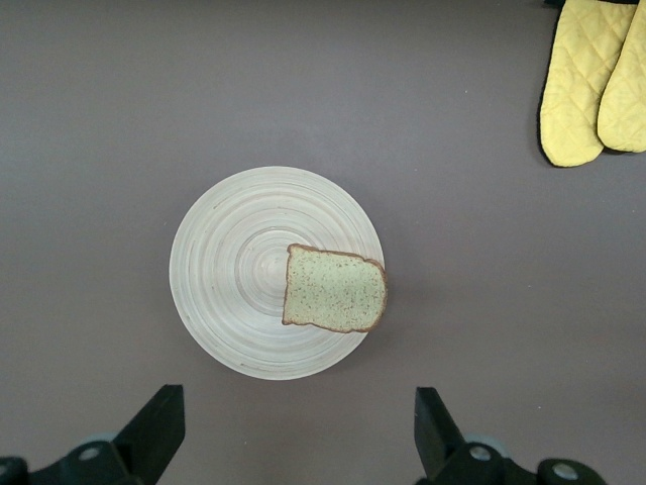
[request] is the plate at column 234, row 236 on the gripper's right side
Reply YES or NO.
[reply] NO.
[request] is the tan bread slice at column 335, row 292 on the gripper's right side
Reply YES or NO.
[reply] YES.
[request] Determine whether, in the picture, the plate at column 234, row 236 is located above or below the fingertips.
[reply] Above.
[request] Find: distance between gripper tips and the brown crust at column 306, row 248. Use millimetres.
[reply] 389 mm.
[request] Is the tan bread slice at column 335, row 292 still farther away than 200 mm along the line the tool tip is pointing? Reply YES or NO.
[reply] YES.
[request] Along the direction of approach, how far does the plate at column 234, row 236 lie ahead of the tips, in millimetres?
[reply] 398 mm.
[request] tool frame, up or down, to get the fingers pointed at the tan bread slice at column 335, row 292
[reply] Down.
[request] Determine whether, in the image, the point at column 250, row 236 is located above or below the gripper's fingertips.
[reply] Above.
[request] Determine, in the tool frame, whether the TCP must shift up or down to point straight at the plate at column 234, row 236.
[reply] Up.
